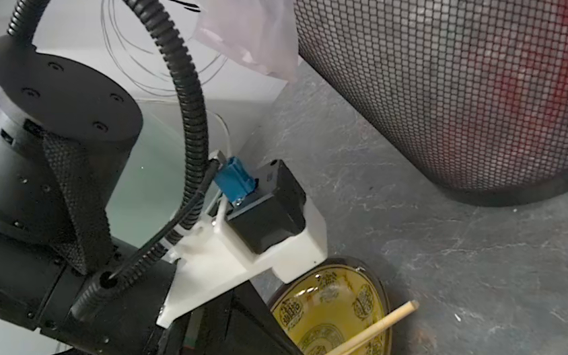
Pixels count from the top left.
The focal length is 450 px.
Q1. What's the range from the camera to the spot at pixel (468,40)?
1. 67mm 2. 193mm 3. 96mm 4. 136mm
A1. 2

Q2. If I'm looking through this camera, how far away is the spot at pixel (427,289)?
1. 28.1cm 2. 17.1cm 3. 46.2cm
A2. 1

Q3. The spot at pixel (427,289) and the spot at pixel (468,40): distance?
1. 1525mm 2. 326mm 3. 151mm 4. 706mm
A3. 3

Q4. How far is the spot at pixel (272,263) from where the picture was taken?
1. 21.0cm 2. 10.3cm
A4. 1

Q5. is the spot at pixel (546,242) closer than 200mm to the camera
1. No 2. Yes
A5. 1

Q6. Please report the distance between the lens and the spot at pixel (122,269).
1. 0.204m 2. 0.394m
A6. 1

